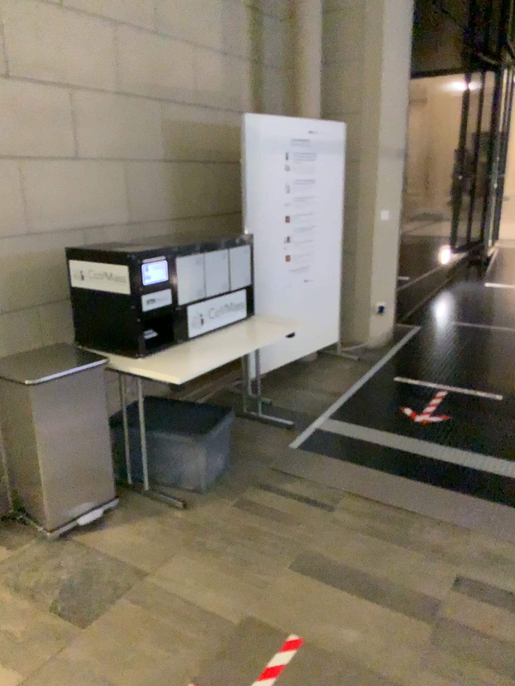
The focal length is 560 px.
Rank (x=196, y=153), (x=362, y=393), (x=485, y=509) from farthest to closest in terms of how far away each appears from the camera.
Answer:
(x=196, y=153), (x=362, y=393), (x=485, y=509)

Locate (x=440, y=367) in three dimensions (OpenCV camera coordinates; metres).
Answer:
(1.41, 0.24, 4.29)

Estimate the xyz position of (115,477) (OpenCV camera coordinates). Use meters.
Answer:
(-0.75, 0.76, 2.99)

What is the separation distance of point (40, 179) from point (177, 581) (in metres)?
2.19

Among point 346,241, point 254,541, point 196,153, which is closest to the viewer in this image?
point 254,541

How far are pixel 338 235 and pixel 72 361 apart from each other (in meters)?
2.52

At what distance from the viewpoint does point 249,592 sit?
84.6 inches

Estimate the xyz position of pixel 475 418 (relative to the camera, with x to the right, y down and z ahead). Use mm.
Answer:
(1349, 511, 3455)

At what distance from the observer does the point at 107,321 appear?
2.77 meters

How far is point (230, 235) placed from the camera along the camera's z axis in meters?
4.54

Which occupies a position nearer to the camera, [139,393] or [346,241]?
[139,393]

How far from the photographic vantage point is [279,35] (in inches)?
169

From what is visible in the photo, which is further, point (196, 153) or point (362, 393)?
point (196, 153)

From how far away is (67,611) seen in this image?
207 cm

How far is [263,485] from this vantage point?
2932mm

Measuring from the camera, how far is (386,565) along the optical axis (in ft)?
7.50

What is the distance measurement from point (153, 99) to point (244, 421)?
2214 millimetres

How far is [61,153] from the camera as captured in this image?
3.15 meters

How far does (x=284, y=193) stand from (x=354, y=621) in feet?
9.54

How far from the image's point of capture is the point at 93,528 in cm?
258

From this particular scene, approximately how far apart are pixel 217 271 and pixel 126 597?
5.65 feet

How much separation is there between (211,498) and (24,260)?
1623mm

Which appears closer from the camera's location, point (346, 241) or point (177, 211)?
point (177, 211)
